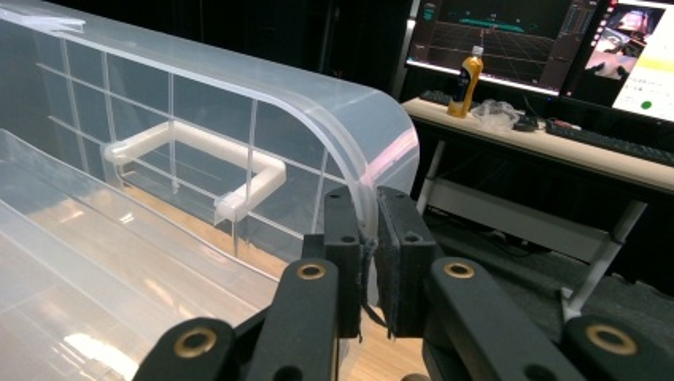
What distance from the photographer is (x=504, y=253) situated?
1781mm

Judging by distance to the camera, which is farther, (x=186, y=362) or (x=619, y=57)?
(x=619, y=57)

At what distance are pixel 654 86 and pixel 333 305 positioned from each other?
155.6cm

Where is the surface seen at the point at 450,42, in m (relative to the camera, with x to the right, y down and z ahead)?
(0.454, -0.592, 1.357)

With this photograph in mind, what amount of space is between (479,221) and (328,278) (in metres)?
1.616

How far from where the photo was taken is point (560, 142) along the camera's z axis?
1.076m

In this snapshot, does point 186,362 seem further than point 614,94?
No

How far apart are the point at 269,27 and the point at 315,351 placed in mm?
1957

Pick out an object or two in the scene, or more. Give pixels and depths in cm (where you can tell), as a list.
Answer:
- keyboard (611, 143): 113.4 cm
- handle (216, 145)
- bottle (468, 72): 109.3 cm

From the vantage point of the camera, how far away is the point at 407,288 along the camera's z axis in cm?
7.9

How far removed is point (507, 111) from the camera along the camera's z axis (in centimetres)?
110.1

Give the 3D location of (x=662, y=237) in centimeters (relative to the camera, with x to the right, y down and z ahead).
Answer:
(150.1, 21.1, 157.7)

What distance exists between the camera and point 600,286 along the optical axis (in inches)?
65.43

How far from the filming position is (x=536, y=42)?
1.238m

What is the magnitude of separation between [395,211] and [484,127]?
41.96 inches

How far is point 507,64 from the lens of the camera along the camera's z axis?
1303mm

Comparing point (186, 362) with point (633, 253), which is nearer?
point (186, 362)

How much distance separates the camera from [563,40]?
1202mm
